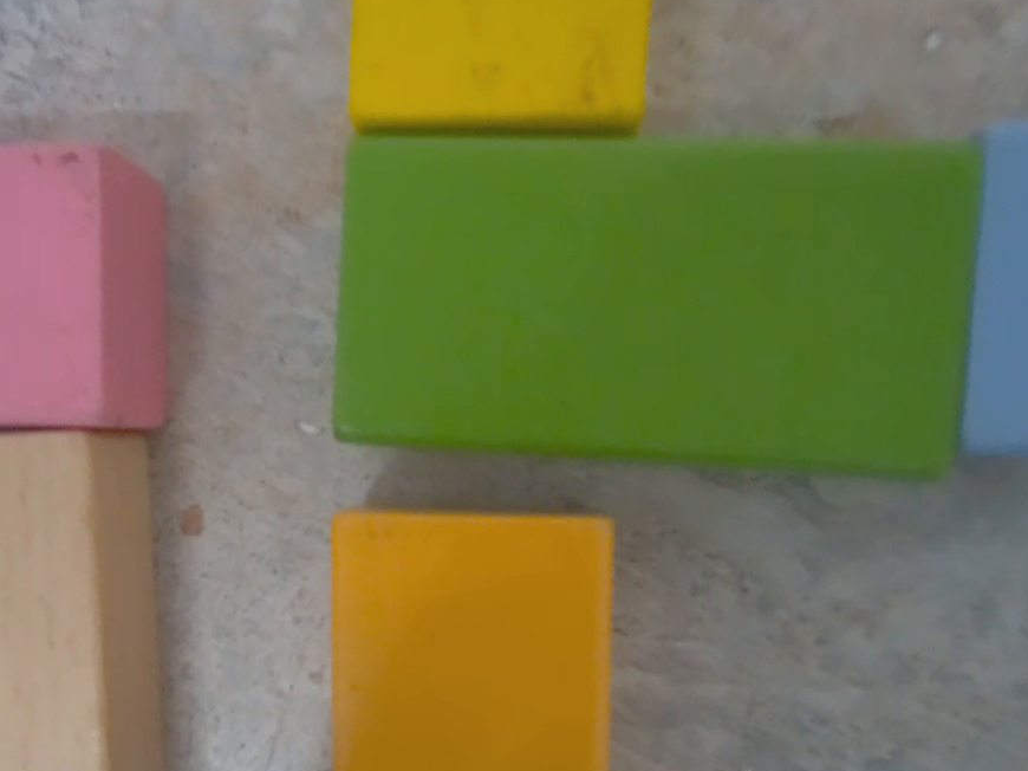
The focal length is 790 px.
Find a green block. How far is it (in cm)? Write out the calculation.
Pixel: (594, 297)
Opposite edges: (340, 276), (969, 311)
Size in pixels = sqrt((969 - 340)^2 + (311 - 276)^2) = 630 px
True size ≈ 6.1 cm
Distance = focal length * true size / size in pixels = 790 * 6.1 / 630 = 7.6 cm
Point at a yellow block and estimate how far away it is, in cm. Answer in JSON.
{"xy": [468, 603], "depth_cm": 8.3}
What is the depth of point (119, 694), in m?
0.095
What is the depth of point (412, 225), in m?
0.082
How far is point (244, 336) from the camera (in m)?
0.100
